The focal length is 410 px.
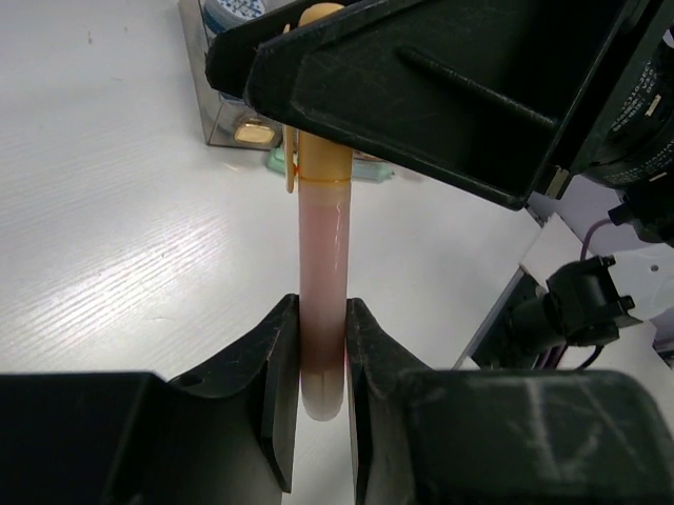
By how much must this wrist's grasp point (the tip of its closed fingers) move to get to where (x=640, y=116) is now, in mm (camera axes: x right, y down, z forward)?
(119, -70, 3)

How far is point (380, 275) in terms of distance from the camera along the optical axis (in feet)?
1.525

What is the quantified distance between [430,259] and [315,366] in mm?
410

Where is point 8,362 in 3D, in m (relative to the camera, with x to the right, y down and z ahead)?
(-0.218, 0.069, 0.269)

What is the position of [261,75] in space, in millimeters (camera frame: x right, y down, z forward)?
(-16, -38, 84)

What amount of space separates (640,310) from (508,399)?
45.2 cm

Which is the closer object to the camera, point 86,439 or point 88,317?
point 86,439

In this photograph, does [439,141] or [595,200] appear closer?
[439,141]

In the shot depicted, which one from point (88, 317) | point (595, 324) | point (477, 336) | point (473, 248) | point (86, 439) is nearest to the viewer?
point (86, 439)

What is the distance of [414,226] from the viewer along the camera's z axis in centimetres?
52.9

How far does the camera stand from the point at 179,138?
1.351 ft

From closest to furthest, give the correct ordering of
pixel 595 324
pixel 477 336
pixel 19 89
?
pixel 19 89 → pixel 595 324 → pixel 477 336

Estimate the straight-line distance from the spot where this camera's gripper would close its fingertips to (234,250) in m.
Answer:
0.256

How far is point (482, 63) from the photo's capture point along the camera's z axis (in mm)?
103

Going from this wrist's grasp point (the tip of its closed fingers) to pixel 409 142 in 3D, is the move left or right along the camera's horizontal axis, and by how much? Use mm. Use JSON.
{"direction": "right", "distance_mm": 23}

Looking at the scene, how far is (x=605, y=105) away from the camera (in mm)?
114

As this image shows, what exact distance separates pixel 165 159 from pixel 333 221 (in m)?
0.335

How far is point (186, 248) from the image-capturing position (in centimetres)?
36.4

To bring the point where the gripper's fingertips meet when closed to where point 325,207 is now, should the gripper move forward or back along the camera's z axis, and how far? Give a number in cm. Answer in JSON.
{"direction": "back", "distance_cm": 3.6}

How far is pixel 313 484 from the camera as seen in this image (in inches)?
12.94

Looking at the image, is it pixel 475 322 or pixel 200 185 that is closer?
pixel 200 185

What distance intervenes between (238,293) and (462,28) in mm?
311

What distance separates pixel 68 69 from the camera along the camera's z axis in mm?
384

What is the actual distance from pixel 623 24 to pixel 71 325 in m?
0.346

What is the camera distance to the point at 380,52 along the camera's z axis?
0.091 metres

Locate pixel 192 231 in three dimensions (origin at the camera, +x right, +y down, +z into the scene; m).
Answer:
(-0.134, -0.024, 0.374)

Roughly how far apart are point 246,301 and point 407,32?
31.0cm
